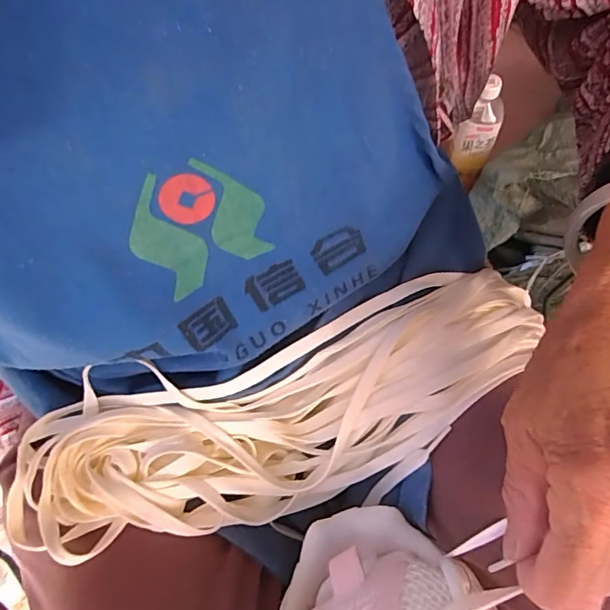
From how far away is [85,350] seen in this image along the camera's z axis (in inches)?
9.24

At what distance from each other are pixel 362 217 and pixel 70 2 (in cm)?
15.5

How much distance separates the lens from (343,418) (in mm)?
273

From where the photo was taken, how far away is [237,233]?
247mm

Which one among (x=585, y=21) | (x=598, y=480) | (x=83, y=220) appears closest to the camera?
(x=598, y=480)

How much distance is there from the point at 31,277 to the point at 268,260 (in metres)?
0.108

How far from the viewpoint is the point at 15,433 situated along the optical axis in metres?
0.360

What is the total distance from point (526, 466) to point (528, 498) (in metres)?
0.012

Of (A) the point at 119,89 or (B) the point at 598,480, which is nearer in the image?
(B) the point at 598,480

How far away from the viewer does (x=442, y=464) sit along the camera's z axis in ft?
0.883

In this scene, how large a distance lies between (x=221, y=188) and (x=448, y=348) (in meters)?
0.154

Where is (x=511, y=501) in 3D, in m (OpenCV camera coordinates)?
(0.083, 0.078, 0.191)

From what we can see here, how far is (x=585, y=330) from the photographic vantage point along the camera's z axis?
174 millimetres

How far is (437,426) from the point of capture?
0.889ft

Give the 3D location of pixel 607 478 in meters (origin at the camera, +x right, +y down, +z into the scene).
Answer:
(0.095, 0.055, 0.149)

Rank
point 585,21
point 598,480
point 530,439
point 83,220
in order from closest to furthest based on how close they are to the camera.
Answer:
point 598,480 → point 530,439 → point 83,220 → point 585,21

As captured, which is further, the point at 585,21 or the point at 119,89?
the point at 585,21

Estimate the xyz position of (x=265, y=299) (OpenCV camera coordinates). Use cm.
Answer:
(-2.1, -0.3, 26.0)

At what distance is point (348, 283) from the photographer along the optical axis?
273 millimetres

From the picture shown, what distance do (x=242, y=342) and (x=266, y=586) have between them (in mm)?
133

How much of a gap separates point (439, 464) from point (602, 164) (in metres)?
0.176

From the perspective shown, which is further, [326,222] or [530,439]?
[326,222]

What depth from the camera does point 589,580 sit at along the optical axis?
6.03 inches
